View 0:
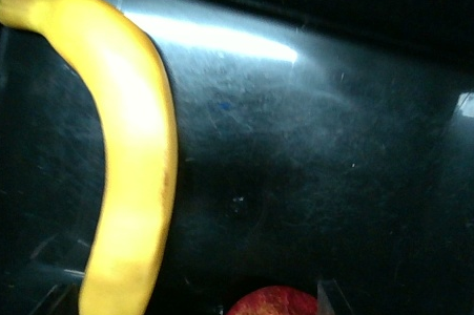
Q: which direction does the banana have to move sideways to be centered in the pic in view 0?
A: right
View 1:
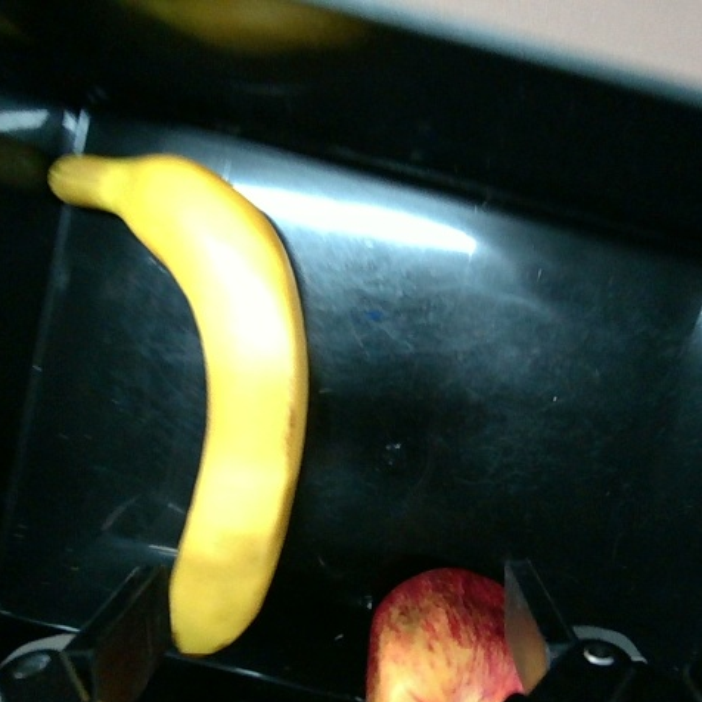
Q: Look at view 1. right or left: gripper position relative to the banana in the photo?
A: right
